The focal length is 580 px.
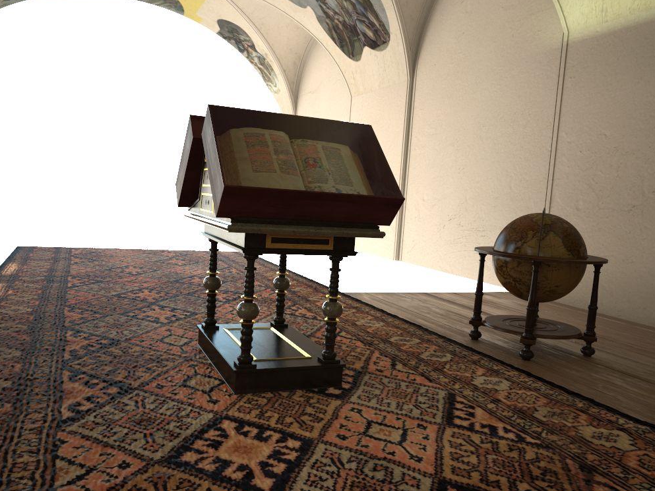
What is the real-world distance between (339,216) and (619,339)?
444cm

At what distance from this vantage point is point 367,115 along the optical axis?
15387mm

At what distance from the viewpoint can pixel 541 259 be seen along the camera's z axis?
5.33m

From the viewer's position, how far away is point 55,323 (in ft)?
18.2

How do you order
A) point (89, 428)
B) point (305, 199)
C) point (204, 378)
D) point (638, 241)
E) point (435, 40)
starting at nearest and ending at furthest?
point (89, 428), point (305, 199), point (204, 378), point (638, 241), point (435, 40)

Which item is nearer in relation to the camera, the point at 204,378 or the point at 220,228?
the point at 220,228

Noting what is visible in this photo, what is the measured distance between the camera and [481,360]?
17.2ft

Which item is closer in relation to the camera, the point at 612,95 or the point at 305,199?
the point at 305,199

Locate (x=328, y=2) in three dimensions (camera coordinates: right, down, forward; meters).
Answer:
(0.02, -5.99, 14.52)

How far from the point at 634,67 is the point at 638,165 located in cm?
136

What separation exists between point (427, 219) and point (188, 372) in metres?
9.12

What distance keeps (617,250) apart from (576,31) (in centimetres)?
345

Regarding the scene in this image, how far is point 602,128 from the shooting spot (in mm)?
8468

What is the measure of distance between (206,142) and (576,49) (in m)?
7.17

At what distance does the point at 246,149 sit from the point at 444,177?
8989mm

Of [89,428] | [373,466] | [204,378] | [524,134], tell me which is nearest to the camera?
[373,466]

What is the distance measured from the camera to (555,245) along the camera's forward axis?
5495mm

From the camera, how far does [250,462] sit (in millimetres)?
2966

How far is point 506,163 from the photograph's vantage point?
10.5 meters

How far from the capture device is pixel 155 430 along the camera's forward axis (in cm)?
329

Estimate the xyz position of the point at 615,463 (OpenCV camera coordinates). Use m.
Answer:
(1.62, 1.23, 3.25)

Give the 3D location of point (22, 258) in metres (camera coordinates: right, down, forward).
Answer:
(-5.12, 0.21, 9.85)

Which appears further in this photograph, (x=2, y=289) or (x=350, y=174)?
(x=2, y=289)
